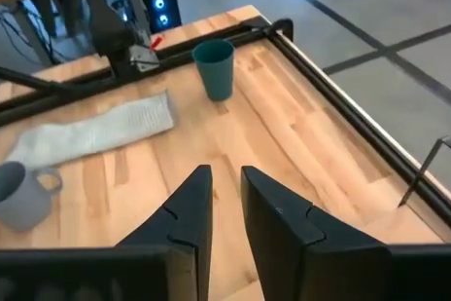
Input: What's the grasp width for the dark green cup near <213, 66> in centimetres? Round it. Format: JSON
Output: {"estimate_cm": 7}
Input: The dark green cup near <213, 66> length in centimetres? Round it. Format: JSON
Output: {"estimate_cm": 12}
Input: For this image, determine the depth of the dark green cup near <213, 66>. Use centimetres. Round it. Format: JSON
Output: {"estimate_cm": 60}
